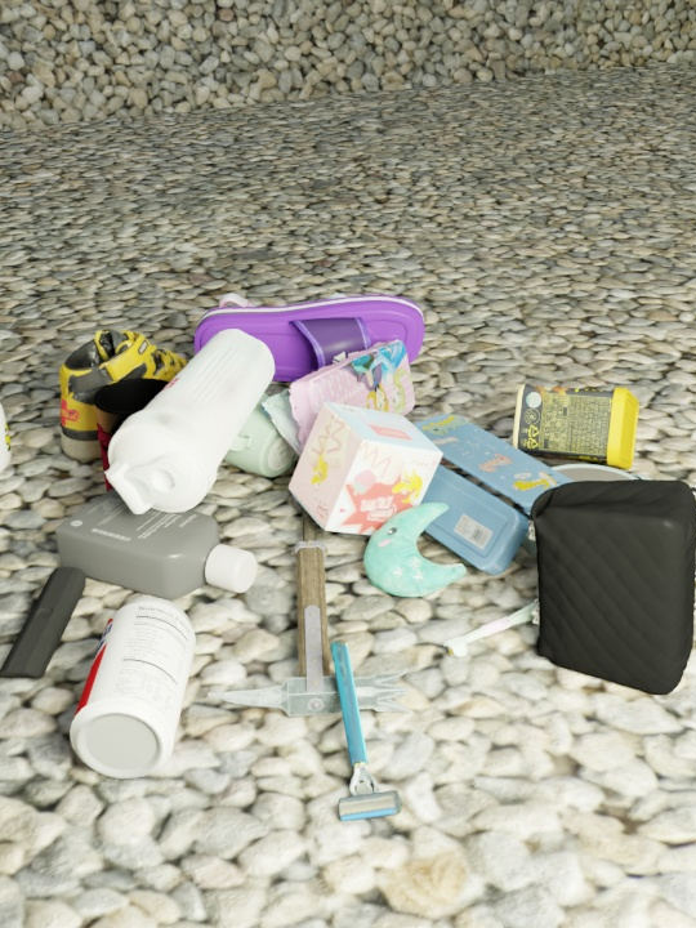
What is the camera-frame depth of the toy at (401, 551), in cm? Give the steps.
Edges: (379, 588), (462, 564)
Real size parallel to the image plane ≈ 7.5 cm
Apparent size = √((462 − 379)² + (588 − 564)²) = 86 px
Focal length ≈ 1180 px
Distance = focal length × real size / apparent size = 1180 × 7.5 / 86 = 102.9 cm
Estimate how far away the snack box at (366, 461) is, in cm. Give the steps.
Edges: (391, 413), (336, 533)
Real size parallel to the image plane ≈ 12.0 cm
Apparent size = √((391 − 336)² + (533 − 413)²) = 132 px
Distance = focal length × real size / apparent size = 1180 × 12.0 / 132 = 107.3 cm
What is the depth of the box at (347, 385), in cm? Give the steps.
Edges: (270, 419), (410, 372)
Real size parallel to the image plane ≈ 15.3 cm
Apparent size = √((410 − 270)² + (419 − 372)²) = 148 px
Distance = focal length × real size / apparent size = 1180 × 15.3 / 148 = 122.0 cm
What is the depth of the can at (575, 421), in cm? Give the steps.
Edges: (514, 417), (636, 431)
Real size parallel to the image plane ≈ 12.0 cm
Apparent size = √((636 − 514)² + (431 − 417)²) = 123 px
Distance = focal length × real size / apparent size = 1180 × 12.0 / 123 = 115.1 cm
